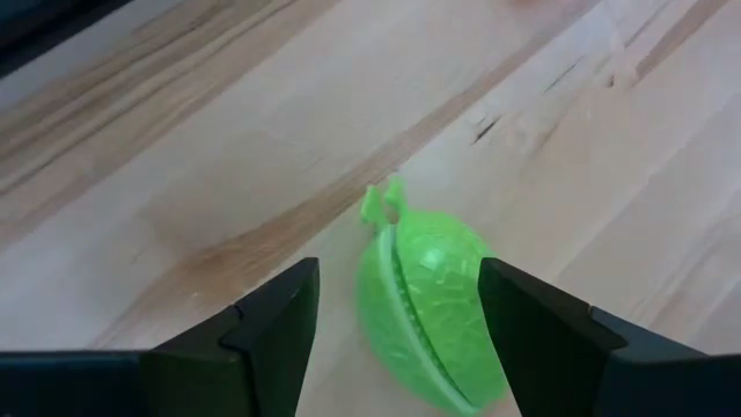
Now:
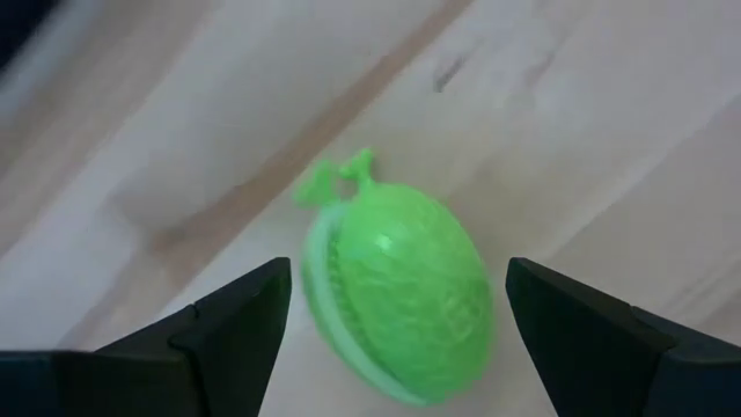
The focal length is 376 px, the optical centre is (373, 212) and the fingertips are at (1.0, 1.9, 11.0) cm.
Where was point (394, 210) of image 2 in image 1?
[439, 231]
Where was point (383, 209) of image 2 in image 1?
[431, 229]
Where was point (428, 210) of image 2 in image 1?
[465, 232]
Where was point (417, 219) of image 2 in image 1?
[457, 239]
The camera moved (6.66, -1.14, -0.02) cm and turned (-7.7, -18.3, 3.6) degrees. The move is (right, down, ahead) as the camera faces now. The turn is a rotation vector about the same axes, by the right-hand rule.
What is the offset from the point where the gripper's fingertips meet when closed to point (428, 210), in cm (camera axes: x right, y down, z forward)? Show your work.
Match in image 1: (465, 232)
Lens distortion: small
With the camera's turn undone = (465, 232) rotated by (7.7, 18.3, -3.6) degrees = (609, 169)
Parallax in x = 609 − 428 = 181 px
Pixels from centre = 609 − 373 = 236 px
Depth = (focal length × move right − pixels from centre × move ahead) / parallax = (376 × 6.66 − 236 × (-0.02)) / 181 = (2504.16 − (-4.72)) / 181 = 2508.88 / 181 = 13.9 cm
Right of the camera = (x − centre x) × depth / focal length = (428 − 373) × 13.9 / 376 = 2.0 cm
Down from the camera = (y − centre y) × depth / focal length = (210 − 212) × 13.9 / 376 = -0.1 cm
Offset = (right, down, depth) − fingertips = (2.0, -0.1, 13.9) − (1.0, 1.9, 11.0) = (1.0, -2.0, 2.9) cm
Is that point where the fingertips would close? no
